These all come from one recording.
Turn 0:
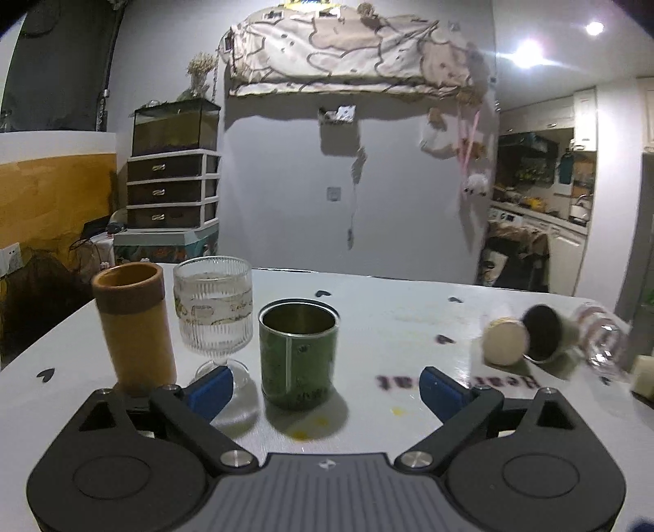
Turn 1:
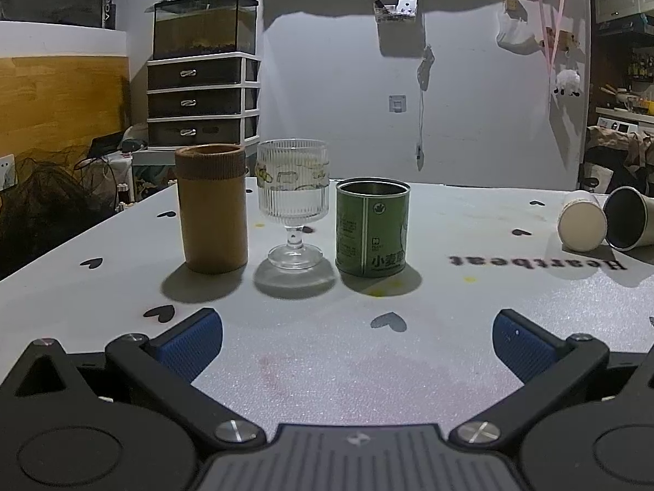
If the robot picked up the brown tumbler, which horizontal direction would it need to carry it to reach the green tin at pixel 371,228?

right

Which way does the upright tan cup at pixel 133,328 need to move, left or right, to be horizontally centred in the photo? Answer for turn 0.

right

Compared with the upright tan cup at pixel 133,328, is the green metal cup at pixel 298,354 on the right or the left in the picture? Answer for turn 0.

right

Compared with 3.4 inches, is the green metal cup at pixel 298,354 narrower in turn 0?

yep

